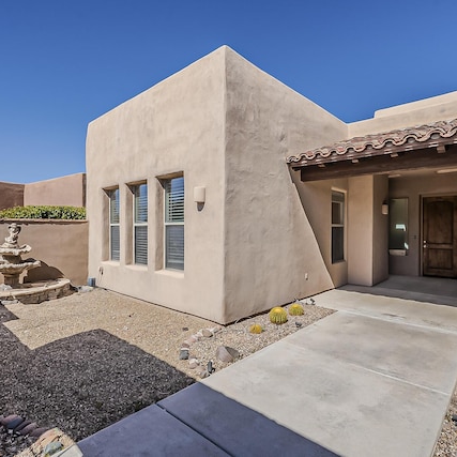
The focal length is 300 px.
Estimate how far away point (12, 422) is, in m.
3.017
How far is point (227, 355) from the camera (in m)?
4.514
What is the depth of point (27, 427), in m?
2.922
